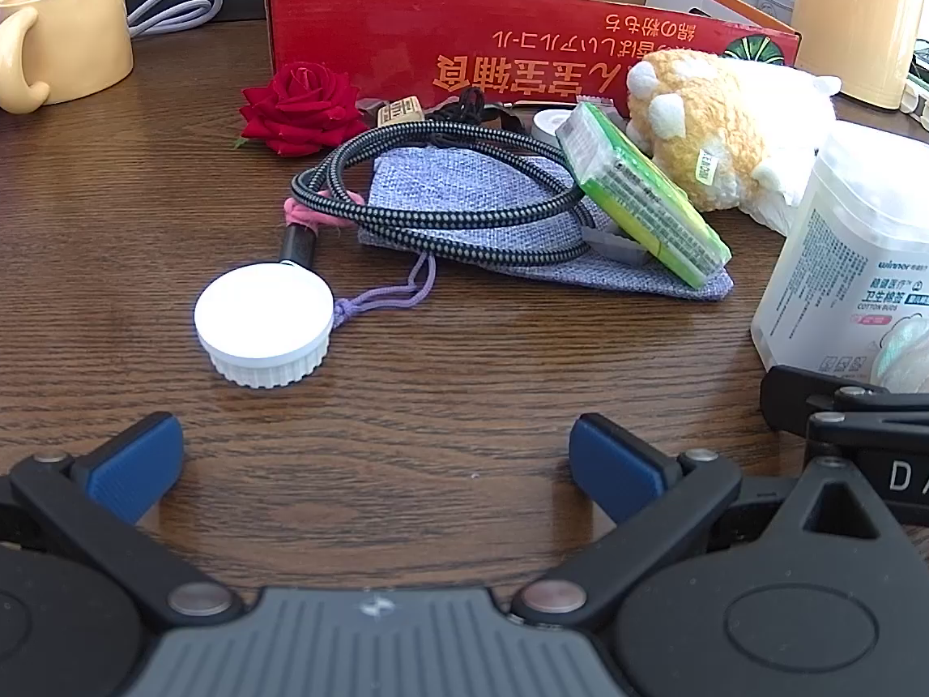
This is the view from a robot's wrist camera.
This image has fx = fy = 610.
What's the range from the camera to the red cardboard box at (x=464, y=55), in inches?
12.1

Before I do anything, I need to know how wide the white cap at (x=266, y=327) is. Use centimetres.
4.0

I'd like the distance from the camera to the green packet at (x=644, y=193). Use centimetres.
18.2

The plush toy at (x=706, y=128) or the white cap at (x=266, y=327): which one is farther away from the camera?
plush toy

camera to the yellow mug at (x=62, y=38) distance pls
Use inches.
13.3

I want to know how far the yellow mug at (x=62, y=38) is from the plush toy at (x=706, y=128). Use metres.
0.374

